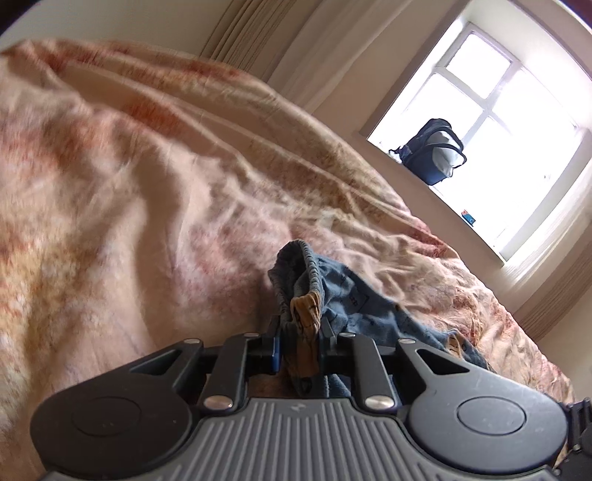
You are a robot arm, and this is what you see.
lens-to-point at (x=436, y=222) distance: 5.3 ft
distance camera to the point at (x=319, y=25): 4.3 ft
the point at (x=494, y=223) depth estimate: 6.6 ft
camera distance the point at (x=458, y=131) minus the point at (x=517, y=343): 4.9 ft
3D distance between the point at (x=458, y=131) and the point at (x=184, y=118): 8.0 ft
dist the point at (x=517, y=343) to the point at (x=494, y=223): 6.8 ft
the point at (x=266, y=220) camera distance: 0.9 ft
